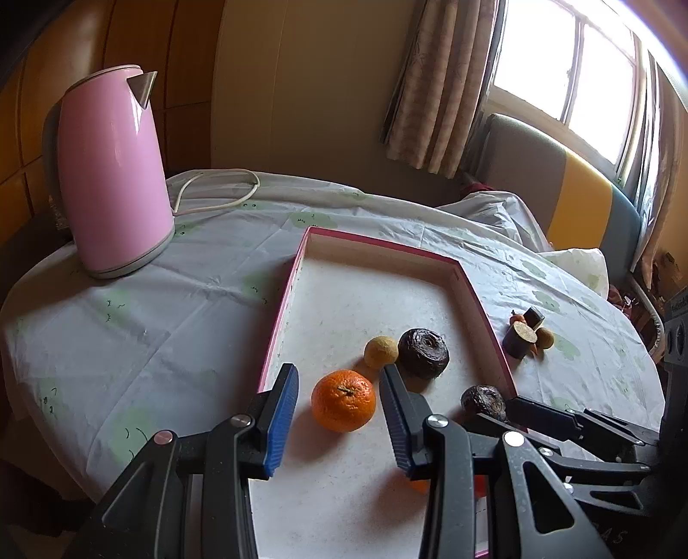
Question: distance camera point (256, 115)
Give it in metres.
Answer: 1.148 m.

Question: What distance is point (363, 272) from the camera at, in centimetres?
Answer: 28.8 cm.

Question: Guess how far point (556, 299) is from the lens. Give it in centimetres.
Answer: 34.9 cm.

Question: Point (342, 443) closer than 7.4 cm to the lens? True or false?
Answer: False.

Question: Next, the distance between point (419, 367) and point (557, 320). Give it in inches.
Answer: 12.1 in.

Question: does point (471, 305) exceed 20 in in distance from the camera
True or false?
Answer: False.

